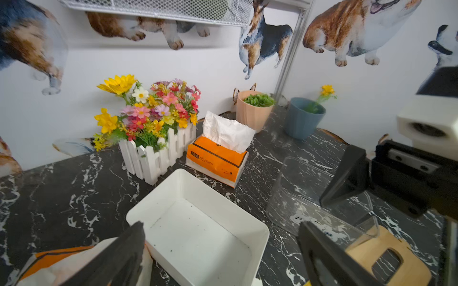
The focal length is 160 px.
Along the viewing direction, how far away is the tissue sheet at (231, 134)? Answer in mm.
About 431 millimeters.

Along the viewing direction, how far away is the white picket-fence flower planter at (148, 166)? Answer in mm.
About 366 millimeters.

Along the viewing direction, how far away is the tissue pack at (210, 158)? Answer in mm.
About 419 millimeters.

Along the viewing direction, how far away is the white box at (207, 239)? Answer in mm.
About 332 millimeters.

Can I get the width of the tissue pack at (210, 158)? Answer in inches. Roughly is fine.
Something like 3 inches.

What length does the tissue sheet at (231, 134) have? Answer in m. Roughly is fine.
Around 0.14 meters, longest side.

